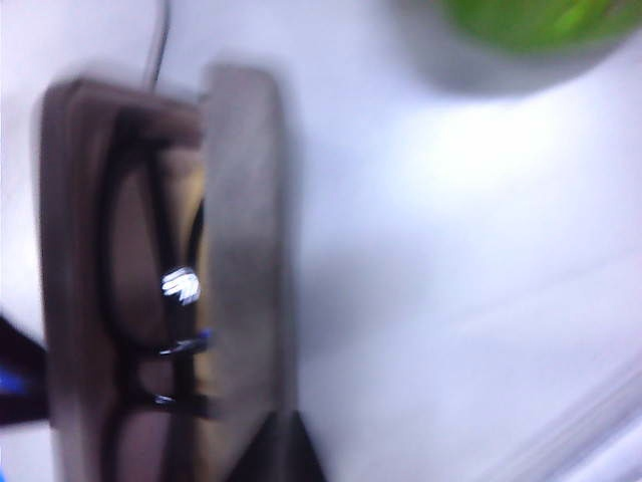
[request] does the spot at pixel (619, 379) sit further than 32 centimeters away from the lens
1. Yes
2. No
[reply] 2. No
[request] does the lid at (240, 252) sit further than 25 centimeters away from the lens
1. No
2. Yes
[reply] 1. No
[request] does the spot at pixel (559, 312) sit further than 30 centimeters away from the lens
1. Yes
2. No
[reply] 2. No
